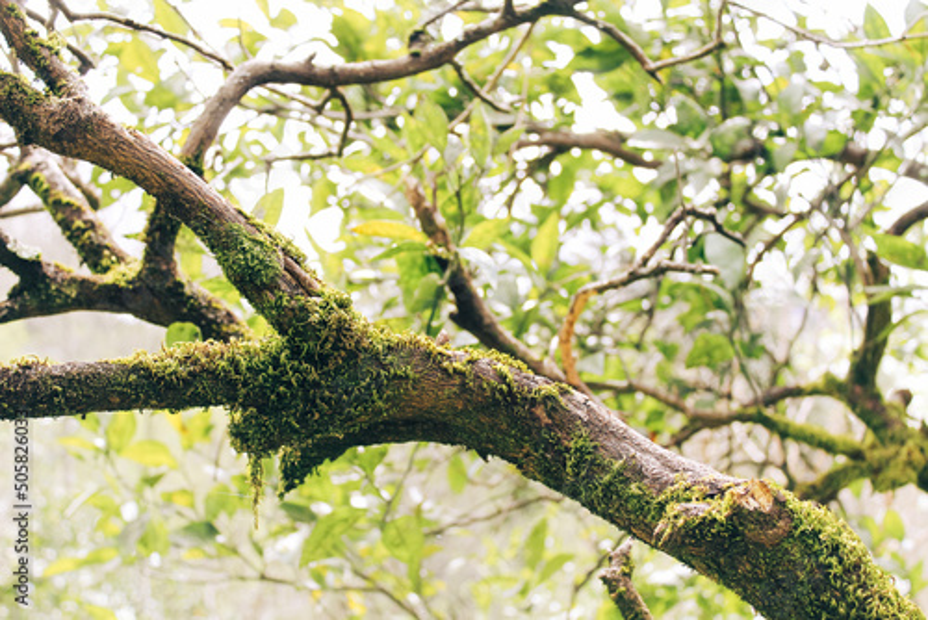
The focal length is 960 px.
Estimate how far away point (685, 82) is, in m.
1.96
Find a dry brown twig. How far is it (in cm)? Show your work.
Position in the image: (622, 281)
Opposite edges: (561, 351), (706, 212)
Size in the image = sqrt((706 - 561)^2 + (351 - 212)^2) = 201 px
True size: about 30.4 cm
Depth = focal length * true size / size in the image = 960 * 30.4 / 201 = 145.2 cm
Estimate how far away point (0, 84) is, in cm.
108.2
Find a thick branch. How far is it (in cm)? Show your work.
Position in the image: (71, 212)
Opposite edges: (26, 151), (114, 266)
Size in the image = sqrt((114 - 26)^2 + (266 - 151)^2) = 145 px
True size: about 21.4 cm
Depth = focal length * true size / size in the image = 960 * 21.4 / 145 = 141.7 cm
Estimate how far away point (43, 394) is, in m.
1.02
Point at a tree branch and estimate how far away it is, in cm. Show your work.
Position in the image: (468, 292)
Opposite edges: (405, 182), (555, 379)
Size in the image = sqrt((555 - 405)^2 + (379 - 182)^2) = 248 px
True size: about 38.0 cm
Depth = focal length * true size / size in the image = 960 * 38.0 / 248 = 147.1 cm
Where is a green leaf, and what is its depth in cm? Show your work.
Position in the image: (390, 231)
Opposite edges: (353, 227), (427, 238)
Size in the image = sqrt((427 - 353)^2 + (238 - 227)^2) = 75 px
True size: about 10.5 cm
Depth = focal length * true size / size in the image = 960 * 10.5 / 75 = 134.4 cm
